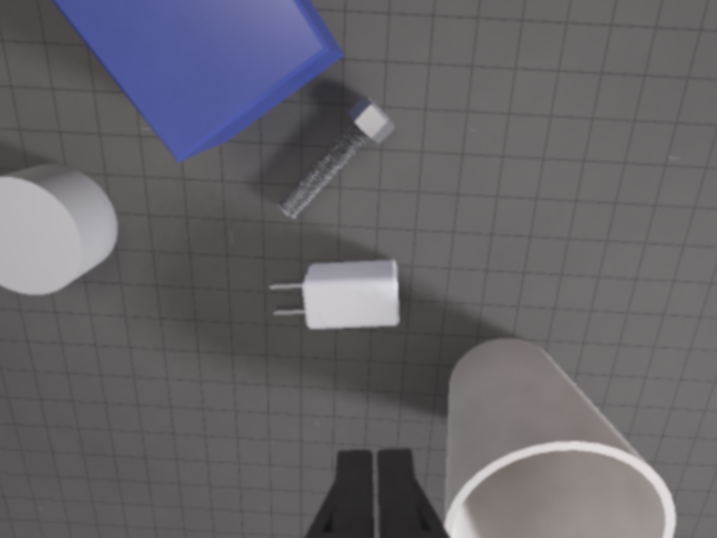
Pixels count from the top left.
(1) Tell me how far it is between the cup at 551,500 and the spot at 506,42.
Solution: 195 millimeters
(2) Estimate the real-world distance between the charger at 346,294 and the cap at 37,228.
Solution: 127 millimeters
(3) Compute the norm of the vector from the spot at 121,165 to the block at 193,26.
Solution: 99 millimeters
